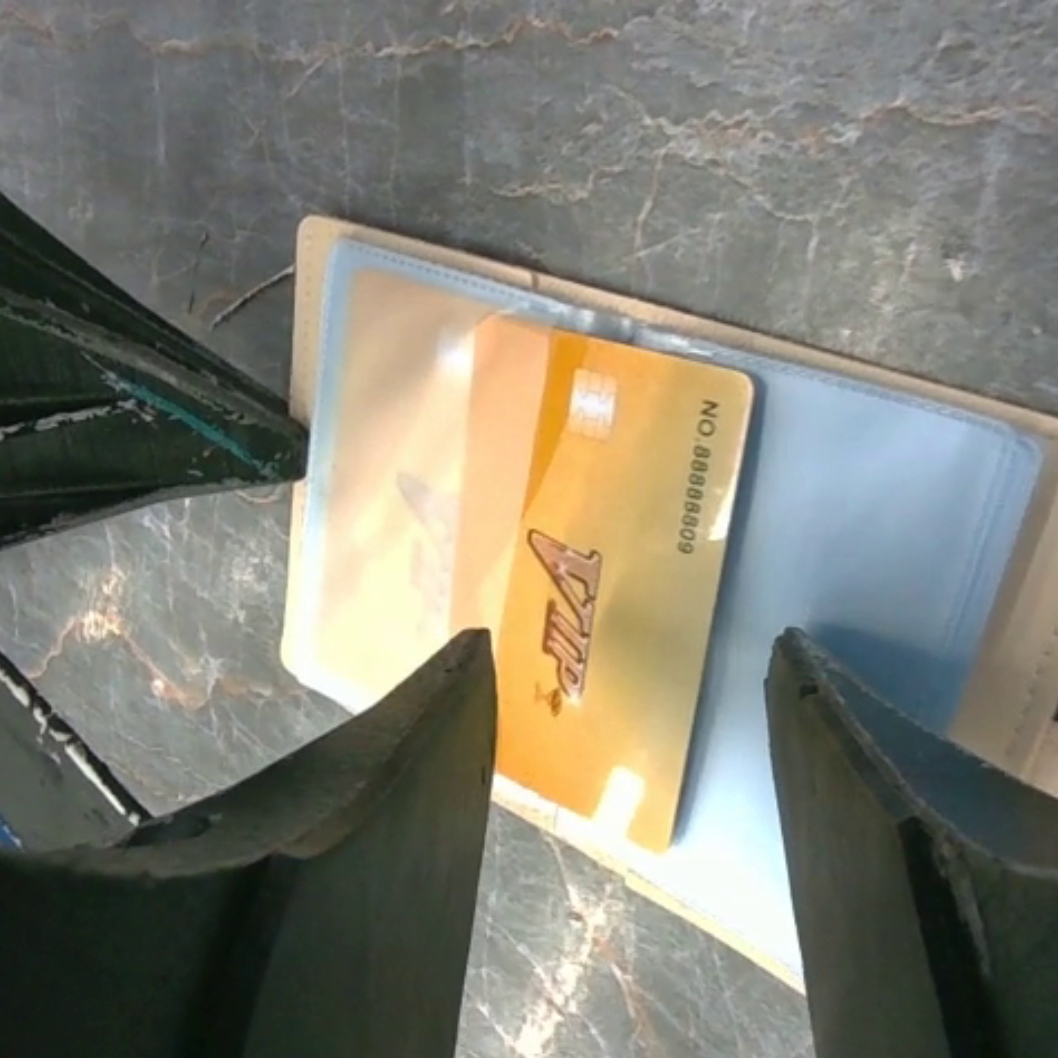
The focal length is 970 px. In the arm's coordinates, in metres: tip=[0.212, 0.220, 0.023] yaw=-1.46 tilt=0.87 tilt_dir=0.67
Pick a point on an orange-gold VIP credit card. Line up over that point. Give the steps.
Orange-gold VIP credit card: pixel (637, 451)
Where the gripper would land: (674, 627)
Offset right in the picture ~ -0.006 m
Offset up in the picture ~ 0.029 m
Picture right, in the arm's axes = (cos(yaw), sin(yaw)) = (cos(-1.46), sin(-1.46)) = (0.111, -0.994)
Picture up, in the arm's axes = (-sin(yaw), cos(yaw)) = (0.994, 0.111)
Move = offset right * picture right + offset up * picture up = -0.006 * (0.111, -0.994) + 0.029 * (0.994, 0.111) = (0.028, 0.009) m
New position = tip + move = (0.212, 0.220) + (0.028, 0.009) = (0.240, 0.229) m
Distance to move = sqrt(0.028**2 + 0.009**2) = 0.029 m
Lined up to begin with (within 0.02 m)? 0.029 >= 0.02, so no
